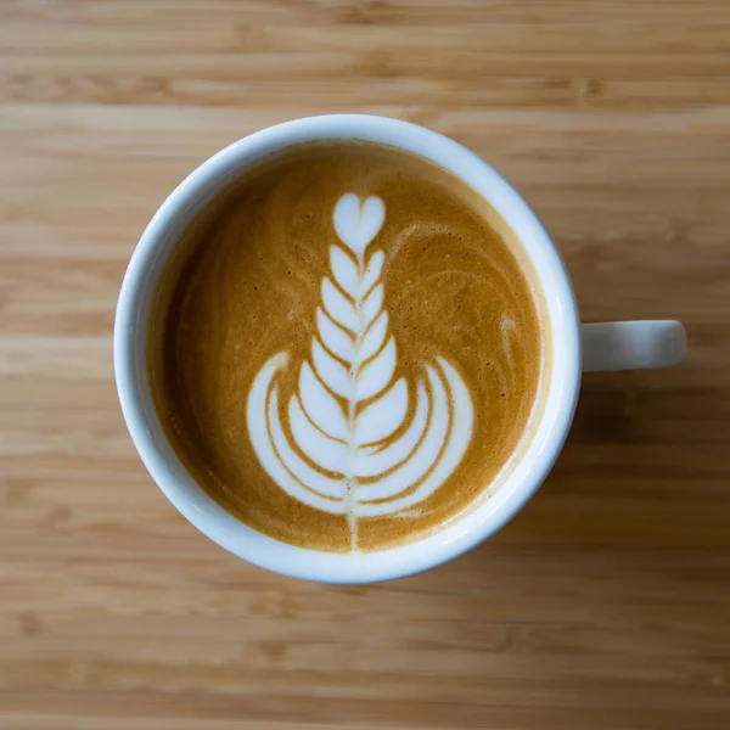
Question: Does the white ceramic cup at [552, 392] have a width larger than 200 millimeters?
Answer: No

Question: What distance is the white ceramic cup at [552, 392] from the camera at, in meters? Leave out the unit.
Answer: 0.270

